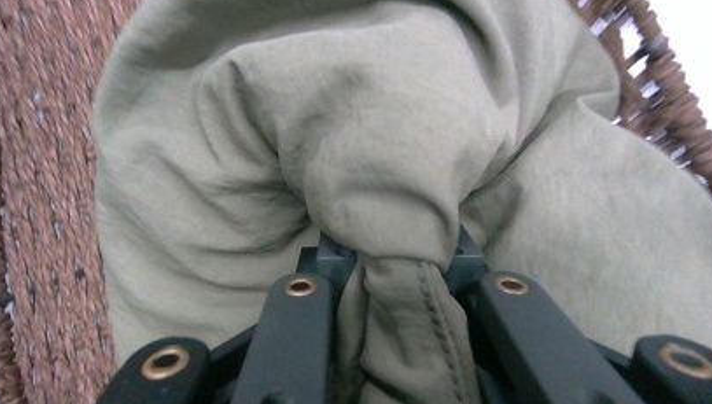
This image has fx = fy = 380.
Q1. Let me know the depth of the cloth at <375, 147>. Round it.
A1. About 0.08 m.

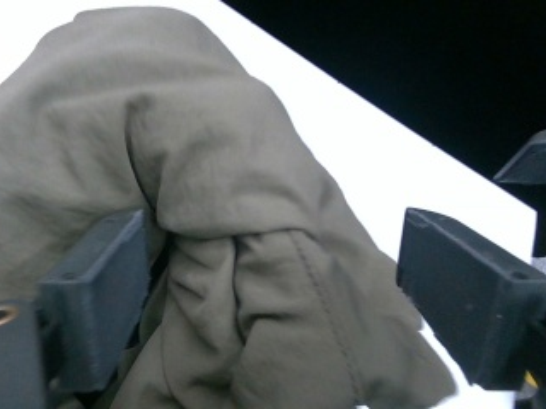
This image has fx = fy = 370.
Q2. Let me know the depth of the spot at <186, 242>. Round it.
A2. About 0.09 m.

